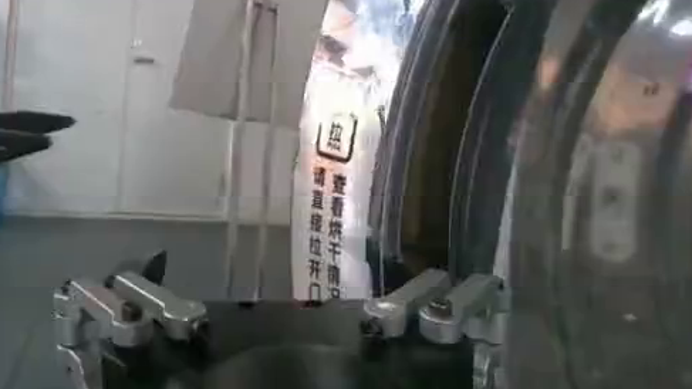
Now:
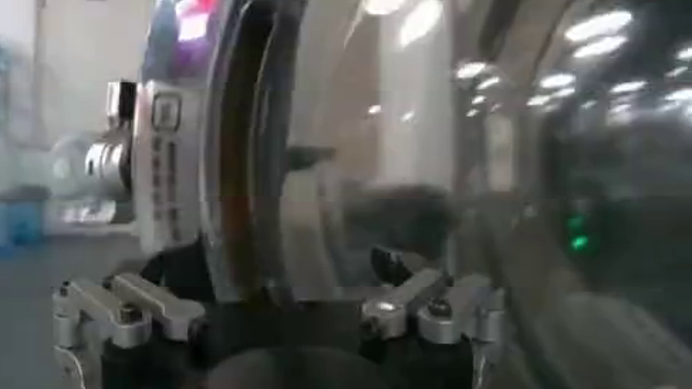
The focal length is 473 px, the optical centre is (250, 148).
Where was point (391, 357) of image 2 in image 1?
on the gripper
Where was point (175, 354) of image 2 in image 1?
on the gripper
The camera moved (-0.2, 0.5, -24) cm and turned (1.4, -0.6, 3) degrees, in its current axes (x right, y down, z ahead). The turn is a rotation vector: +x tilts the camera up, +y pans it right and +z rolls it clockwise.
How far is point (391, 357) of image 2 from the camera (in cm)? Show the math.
Same point in image 1: it moves with the camera, so can't triangulate
Estimated depth: about 12.3 cm
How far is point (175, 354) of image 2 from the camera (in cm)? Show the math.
Same point in image 1: it moves with the camera, so can't triangulate
Estimated depth: about 12.3 cm
